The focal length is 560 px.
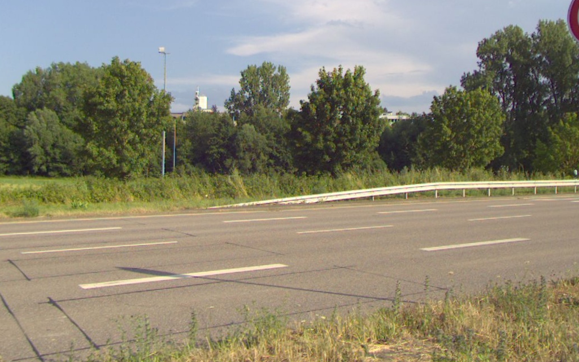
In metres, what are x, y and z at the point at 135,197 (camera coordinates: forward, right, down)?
(21.72, -6.10, 0.65)

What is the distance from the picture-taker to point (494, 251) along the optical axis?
925 centimetres

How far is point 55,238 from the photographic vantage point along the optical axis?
1093cm

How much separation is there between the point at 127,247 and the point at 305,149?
101 feet

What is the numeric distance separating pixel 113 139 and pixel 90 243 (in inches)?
993

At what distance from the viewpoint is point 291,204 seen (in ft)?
68.8

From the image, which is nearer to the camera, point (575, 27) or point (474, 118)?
point (575, 27)

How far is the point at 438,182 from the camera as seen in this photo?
2717 centimetres

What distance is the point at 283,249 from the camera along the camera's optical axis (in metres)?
9.18

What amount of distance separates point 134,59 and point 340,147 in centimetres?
1526

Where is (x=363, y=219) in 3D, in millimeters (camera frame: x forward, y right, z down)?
(15005, 1927, 961)

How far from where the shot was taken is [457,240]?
10.4 meters

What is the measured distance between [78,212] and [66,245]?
7.37 m

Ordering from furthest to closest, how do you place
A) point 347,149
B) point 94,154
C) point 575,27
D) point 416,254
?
point 347,149
point 94,154
point 416,254
point 575,27

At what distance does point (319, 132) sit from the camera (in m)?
39.9

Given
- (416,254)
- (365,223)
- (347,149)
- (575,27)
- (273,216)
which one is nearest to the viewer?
(575,27)

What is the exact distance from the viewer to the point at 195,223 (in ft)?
45.0

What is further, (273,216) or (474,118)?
(474,118)

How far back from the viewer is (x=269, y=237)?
431 inches

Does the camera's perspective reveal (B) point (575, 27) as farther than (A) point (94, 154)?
No

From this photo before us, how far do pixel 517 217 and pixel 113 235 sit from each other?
34.3ft

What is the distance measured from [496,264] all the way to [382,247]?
2003 mm

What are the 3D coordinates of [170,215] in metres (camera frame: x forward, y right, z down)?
(16.18, -3.50, 0.97)
